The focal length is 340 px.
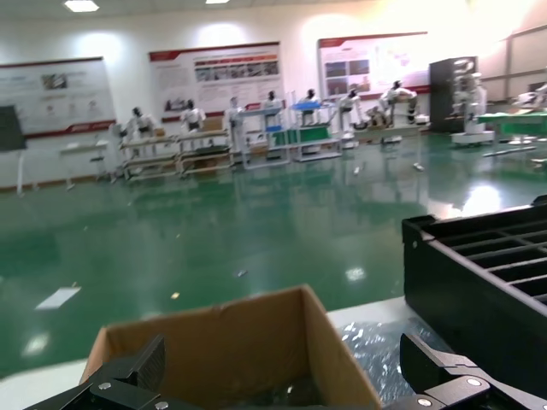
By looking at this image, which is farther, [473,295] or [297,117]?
[297,117]

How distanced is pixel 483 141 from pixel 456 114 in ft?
2.43

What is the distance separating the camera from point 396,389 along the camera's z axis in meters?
0.44

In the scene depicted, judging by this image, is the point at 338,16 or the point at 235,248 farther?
the point at 338,16

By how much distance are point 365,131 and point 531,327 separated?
15.214ft

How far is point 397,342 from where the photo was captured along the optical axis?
1.709ft

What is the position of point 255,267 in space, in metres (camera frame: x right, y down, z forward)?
(-0.114, 0.484, 2.528)

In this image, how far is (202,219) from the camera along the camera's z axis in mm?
3741

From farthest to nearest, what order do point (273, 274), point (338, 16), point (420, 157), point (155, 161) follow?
1. point (338, 16)
2. point (155, 161)
3. point (420, 157)
4. point (273, 274)

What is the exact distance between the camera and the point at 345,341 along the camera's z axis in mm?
531

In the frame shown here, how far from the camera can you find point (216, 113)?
6833 mm

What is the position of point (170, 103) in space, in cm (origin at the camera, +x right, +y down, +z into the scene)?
(-197.2, -195.3, 655.1)

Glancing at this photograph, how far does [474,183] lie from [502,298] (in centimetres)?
408.2

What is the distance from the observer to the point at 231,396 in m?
0.42

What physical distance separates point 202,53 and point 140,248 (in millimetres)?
4779

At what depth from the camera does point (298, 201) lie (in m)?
4.02

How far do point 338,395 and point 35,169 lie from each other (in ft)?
23.44

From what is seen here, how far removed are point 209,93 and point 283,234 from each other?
4.61m

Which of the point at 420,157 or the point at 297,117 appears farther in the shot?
the point at 297,117

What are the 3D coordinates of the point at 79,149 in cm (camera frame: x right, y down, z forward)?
(-348.5, -98.7, 603.8)

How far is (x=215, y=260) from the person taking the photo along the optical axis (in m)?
2.72

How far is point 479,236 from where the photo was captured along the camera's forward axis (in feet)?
1.86

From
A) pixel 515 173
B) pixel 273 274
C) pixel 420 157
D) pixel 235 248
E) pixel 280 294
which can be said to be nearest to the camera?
pixel 280 294
